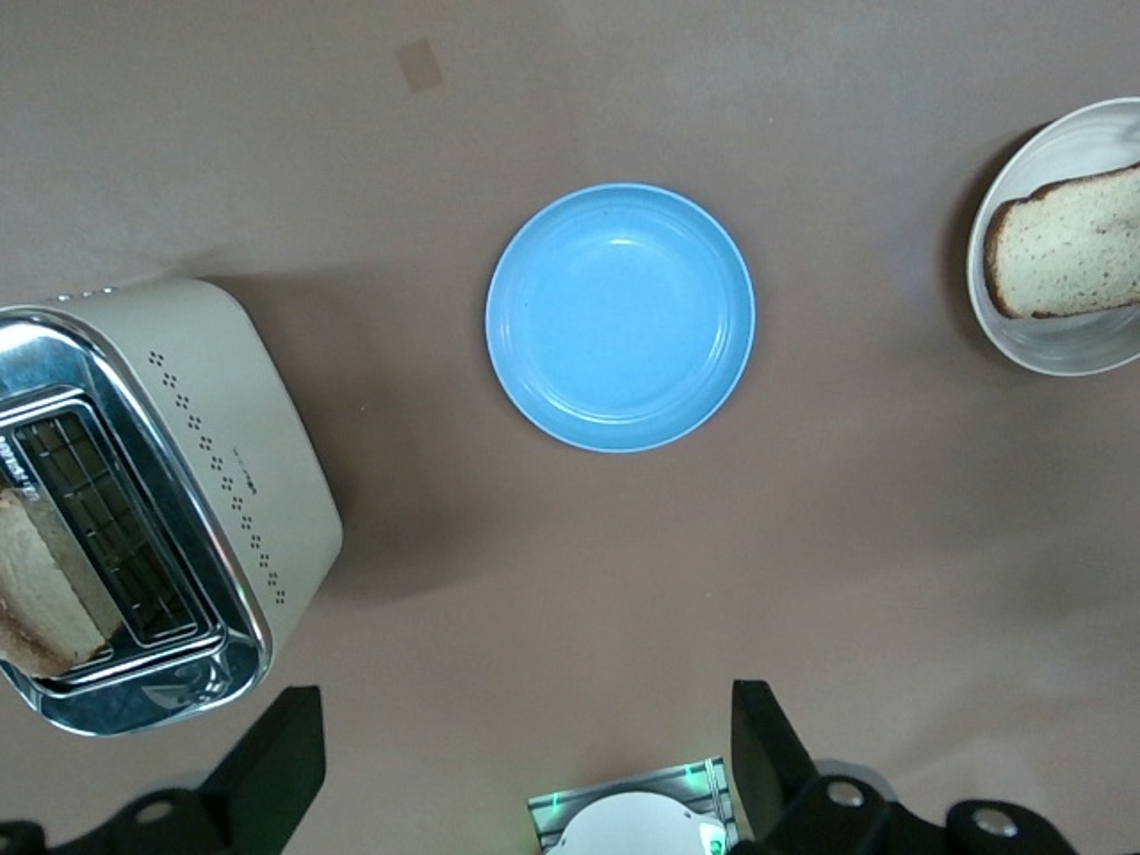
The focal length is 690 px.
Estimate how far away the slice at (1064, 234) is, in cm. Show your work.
True span ≈ 9.9 cm
Opposite edges: (1056, 185), (1077, 313)
Span in pixels = sqrt((1077 - 1056)^2 + (313 - 185)^2) = 130 px
Distance from the camera = focal length * true span / span in pixels = 690 * 9.9 / 130 = 52.5 cm
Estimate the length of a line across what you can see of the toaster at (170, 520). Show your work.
True span ≈ 27.6 cm
Opposite edges: (170, 722), (171, 282)
Span in pixels = sqrt((171 - 170)^2 + (722 - 282)^2) = 440 px
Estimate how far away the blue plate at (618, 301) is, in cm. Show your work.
True span ≈ 19.9 cm
Opposite edges: (620, 184), (620, 451)
Span in pixels = 451 - 184 = 267 px
Distance from the camera = focal length * true span / span in pixels = 690 * 19.9 / 267 = 51.4 cm
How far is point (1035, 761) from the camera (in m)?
0.688
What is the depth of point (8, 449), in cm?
35.3
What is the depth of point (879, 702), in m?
0.657
